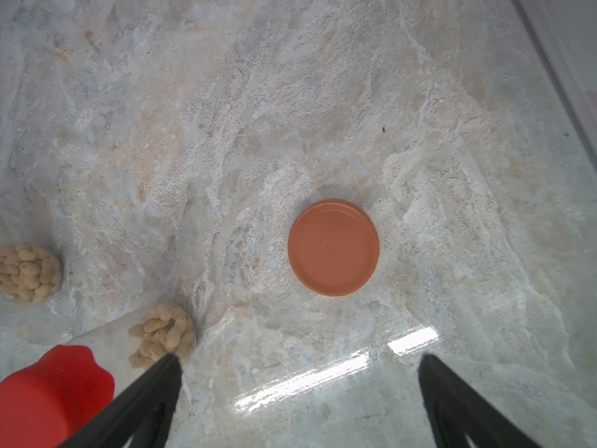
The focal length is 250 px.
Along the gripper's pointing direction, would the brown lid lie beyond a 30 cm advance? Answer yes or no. No.
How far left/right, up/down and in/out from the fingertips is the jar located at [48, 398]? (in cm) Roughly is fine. 15 cm to the left; 6 cm down; 2 cm forward.
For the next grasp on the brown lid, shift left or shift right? Right.
